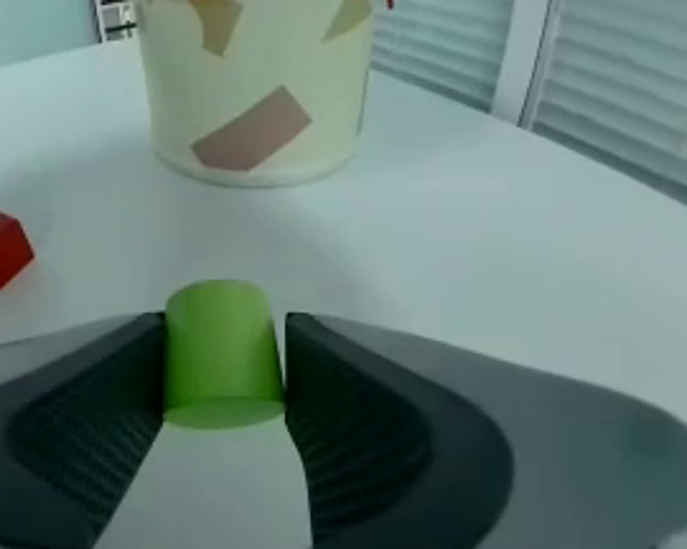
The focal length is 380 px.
* **nearer item, the small green cylinder block near 220,352 vs pixel 563,19:** the small green cylinder block near 220,352
* **pixel 342,181 distance from lens:** 262 millimeters
* **pixel 423,67 distance from lens:** 443 millimeters
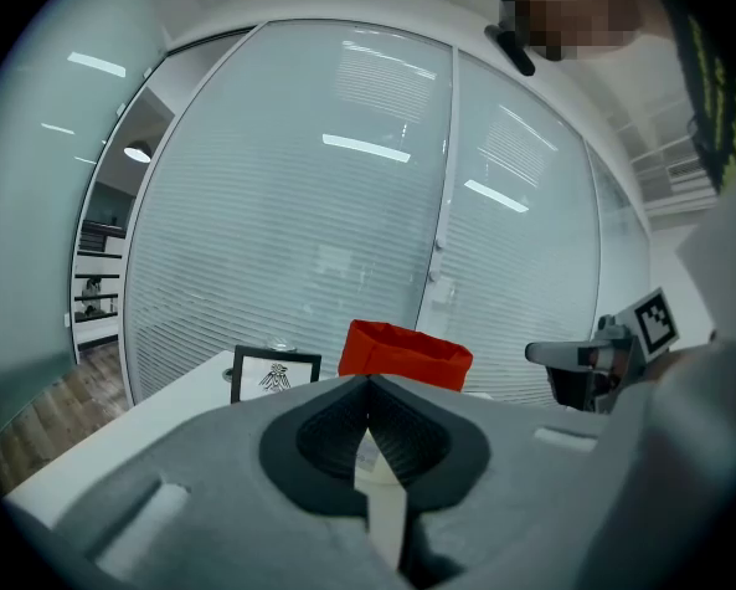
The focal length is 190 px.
* **nearer item, the container near 407,354 vs pixel 499,144:** the container near 407,354
* **pixel 421,154 distance from lens:** 503 millimeters
* **pixel 458,355 distance from lens:** 246 millimeters
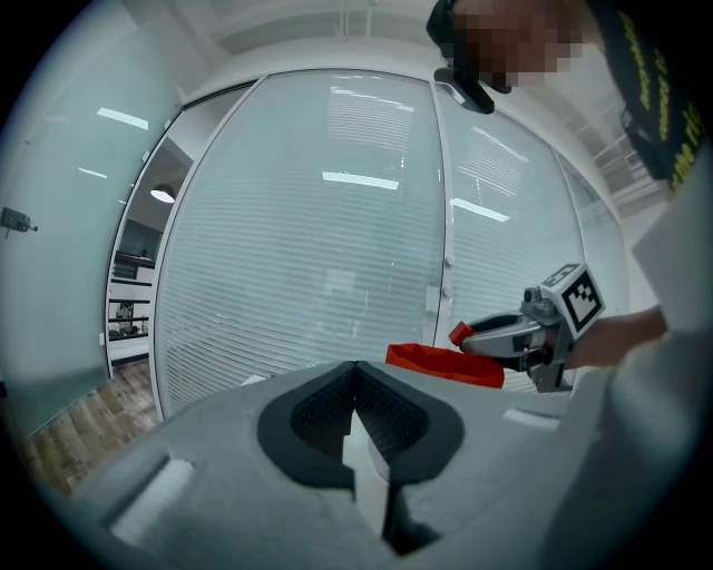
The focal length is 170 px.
* **pixel 445,276 distance from lens:** 473 millimeters
* **pixel 448,233 distance from lens:** 488 millimeters
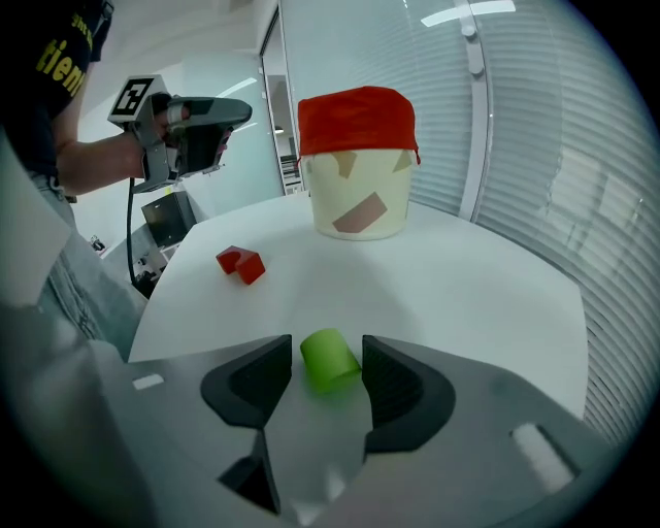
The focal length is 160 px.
* **the red block near 241,264 distance from lens:** 160 millimeters
* **pixel 334,354 distance from lens:** 93 millimeters
